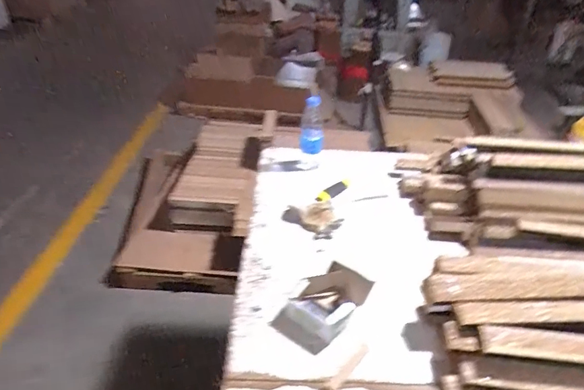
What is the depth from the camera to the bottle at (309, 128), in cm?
123.7
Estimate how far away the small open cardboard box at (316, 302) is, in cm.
85.0
